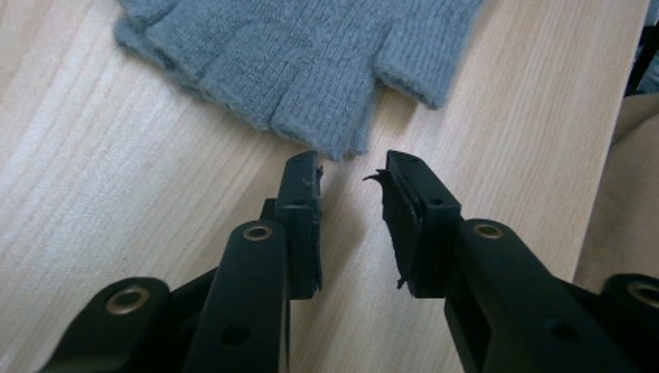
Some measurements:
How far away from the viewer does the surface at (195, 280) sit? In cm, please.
about 7.1 centimetres

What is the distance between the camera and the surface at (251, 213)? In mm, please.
about 113 millimetres

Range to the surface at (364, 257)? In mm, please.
about 118 millimetres

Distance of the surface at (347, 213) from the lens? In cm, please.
about 11.9 centimetres

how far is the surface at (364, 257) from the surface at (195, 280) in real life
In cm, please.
about 6.2 centimetres

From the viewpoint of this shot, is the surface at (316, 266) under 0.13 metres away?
yes

